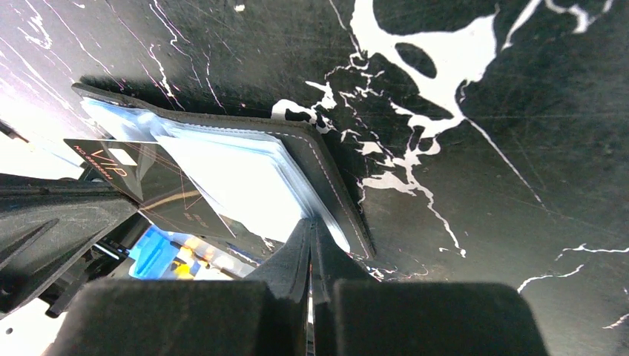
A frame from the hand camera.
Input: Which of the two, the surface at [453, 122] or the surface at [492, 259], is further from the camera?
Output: Comparing how far the surface at [453, 122] and the surface at [492, 259] are from the camera, the farther is the surface at [492, 259].
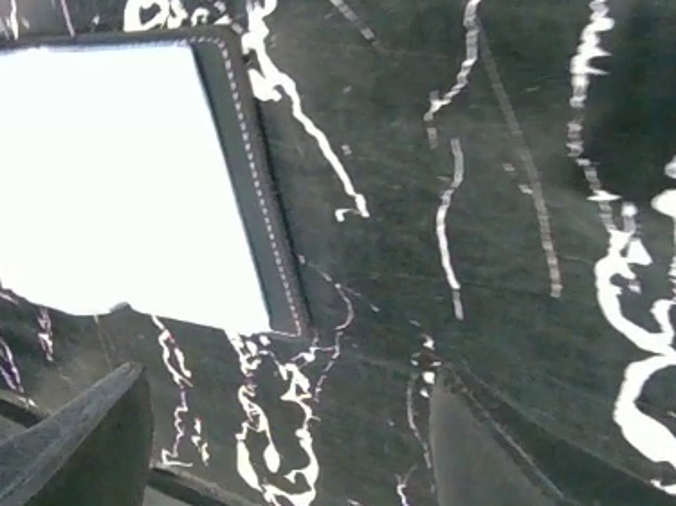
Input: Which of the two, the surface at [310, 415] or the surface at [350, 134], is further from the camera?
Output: Comparing how far the surface at [310, 415] and the surface at [350, 134] are from the camera, the farther is the surface at [310, 415].
